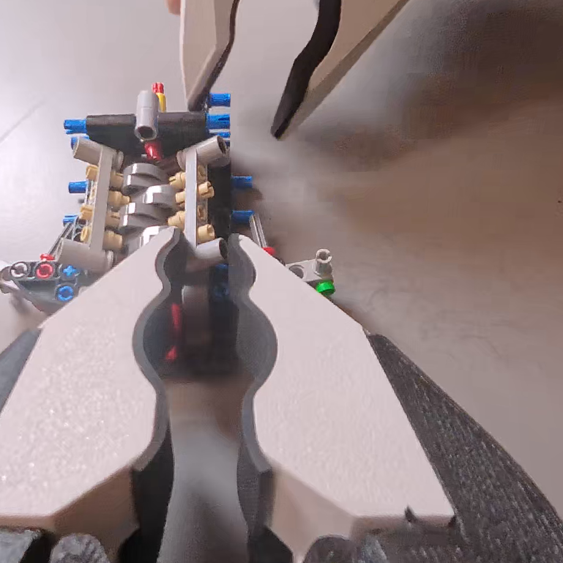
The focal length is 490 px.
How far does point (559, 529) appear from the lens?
0.069 m

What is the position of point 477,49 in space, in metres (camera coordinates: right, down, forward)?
(0.084, -0.102, 0.237)

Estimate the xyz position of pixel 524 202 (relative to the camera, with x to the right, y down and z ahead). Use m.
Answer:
(0.088, -0.029, 0.202)

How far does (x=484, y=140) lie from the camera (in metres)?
0.214

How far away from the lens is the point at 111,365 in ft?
0.275

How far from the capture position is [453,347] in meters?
0.174

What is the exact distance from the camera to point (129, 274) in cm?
10.8

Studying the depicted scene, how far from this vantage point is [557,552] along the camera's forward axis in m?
0.066

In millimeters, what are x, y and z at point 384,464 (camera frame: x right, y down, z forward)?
(14, 27, 74)

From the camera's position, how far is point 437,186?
20.3cm

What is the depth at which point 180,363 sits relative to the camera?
0.164 metres

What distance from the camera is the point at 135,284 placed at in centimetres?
10.6
